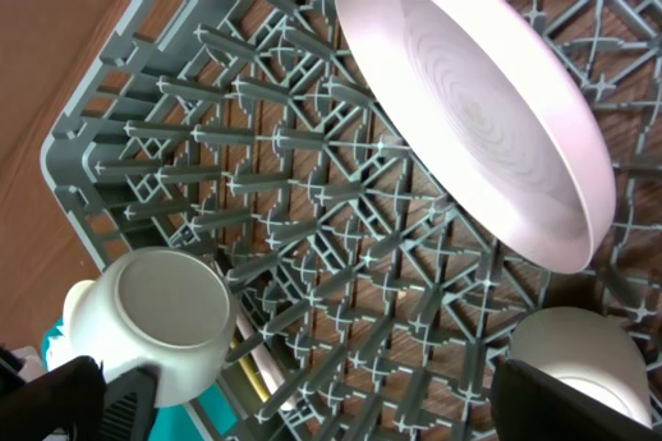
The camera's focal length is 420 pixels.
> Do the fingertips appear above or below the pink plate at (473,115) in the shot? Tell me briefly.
The fingertips appear below the pink plate at (473,115) in the shot.
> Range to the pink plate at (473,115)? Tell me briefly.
27.6 cm, roughly.
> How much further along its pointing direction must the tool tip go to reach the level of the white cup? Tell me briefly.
About 9.8 cm along the axis.
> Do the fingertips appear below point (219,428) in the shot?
No.
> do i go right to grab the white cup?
Yes
